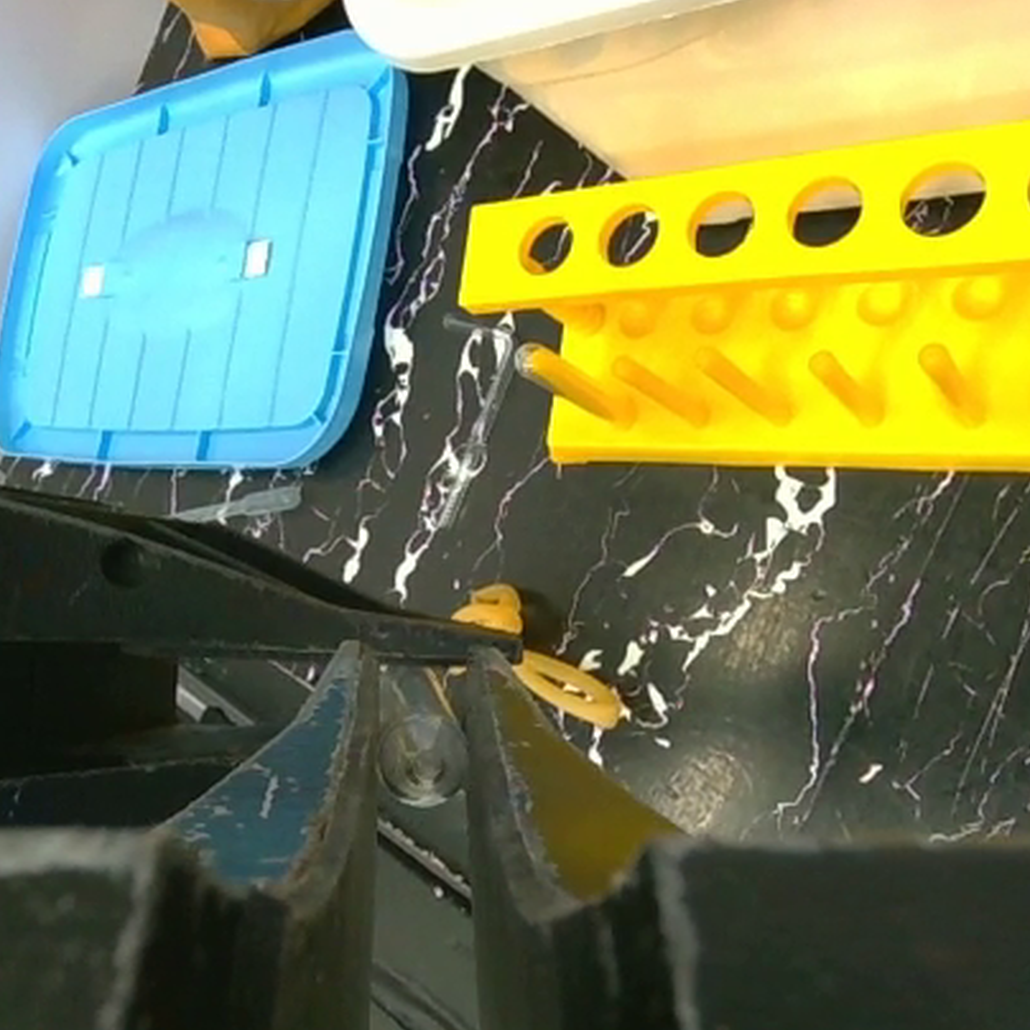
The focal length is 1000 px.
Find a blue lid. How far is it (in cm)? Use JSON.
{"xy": [202, 243], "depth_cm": 59.5}
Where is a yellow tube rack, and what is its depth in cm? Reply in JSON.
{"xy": [1018, 340], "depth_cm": 32.5}
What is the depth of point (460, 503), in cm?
46.5
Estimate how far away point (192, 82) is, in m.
0.61
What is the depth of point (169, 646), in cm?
16.4
